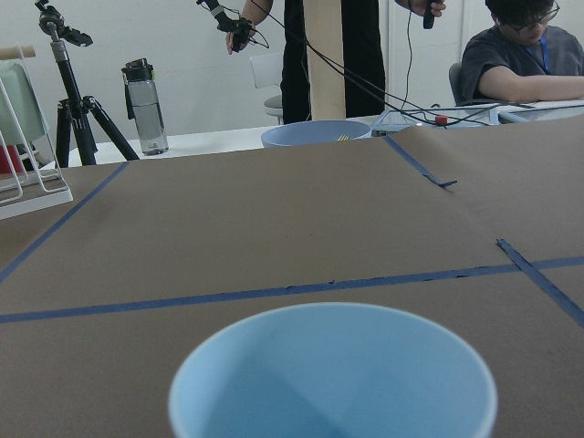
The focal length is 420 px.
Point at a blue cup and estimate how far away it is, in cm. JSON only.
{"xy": [339, 370], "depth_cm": 17.2}
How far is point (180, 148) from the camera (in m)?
1.16
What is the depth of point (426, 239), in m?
0.35
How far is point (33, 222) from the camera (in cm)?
46.2
